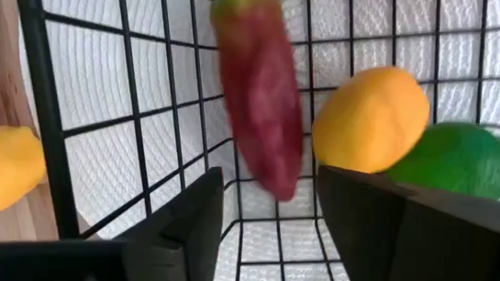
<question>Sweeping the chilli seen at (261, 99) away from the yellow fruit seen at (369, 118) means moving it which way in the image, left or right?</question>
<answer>left</answer>
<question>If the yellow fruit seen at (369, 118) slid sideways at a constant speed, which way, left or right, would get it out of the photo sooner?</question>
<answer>right</answer>
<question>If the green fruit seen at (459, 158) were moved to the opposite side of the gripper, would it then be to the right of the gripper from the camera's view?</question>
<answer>no</answer>
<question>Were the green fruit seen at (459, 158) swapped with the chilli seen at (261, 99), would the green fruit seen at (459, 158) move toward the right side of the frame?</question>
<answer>no</answer>
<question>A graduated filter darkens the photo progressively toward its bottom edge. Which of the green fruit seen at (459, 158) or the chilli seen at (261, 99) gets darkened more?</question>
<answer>the green fruit</answer>
